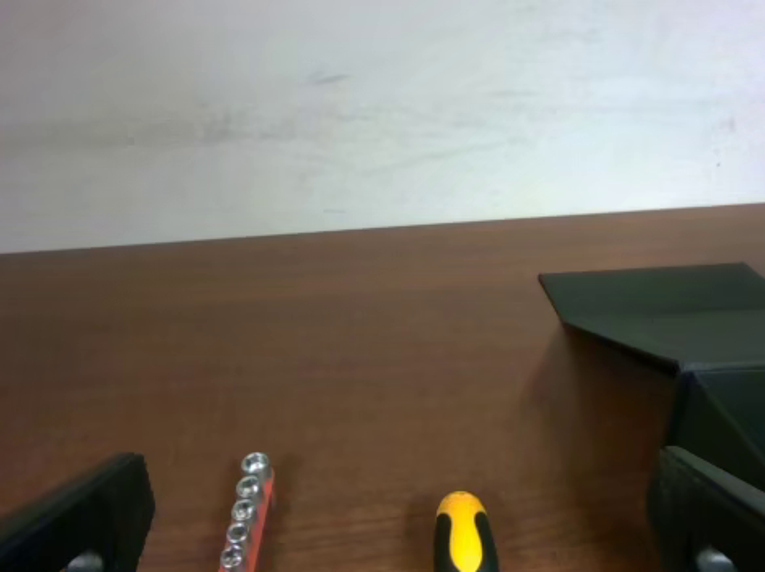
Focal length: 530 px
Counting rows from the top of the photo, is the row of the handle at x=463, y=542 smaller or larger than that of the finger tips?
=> The row number is larger for the handle at x=463, y=542.
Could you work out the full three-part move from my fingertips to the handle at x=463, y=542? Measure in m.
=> My fingers reach the handle at x=463, y=542 once I move 0.028 m to the right, 0.131 m down and 0.090 m forward.
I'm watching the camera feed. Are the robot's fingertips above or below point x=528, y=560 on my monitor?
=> In the photo, the robot's fingertips are above point x=528, y=560.
